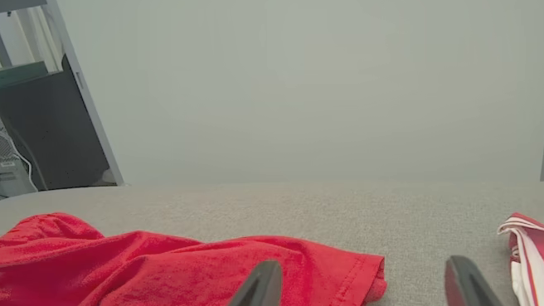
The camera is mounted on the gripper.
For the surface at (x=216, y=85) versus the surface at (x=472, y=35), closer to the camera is the surface at (x=472, y=35).
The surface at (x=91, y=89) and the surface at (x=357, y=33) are 23.7 inches apart.
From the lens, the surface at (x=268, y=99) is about 34.3 inches away.
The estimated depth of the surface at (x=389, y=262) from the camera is 12.6 inches.
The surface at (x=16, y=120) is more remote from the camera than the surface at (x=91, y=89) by 14.2 inches.
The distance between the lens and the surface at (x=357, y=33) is 30.2 inches.
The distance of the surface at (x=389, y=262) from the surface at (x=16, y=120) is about 53.5 inches.
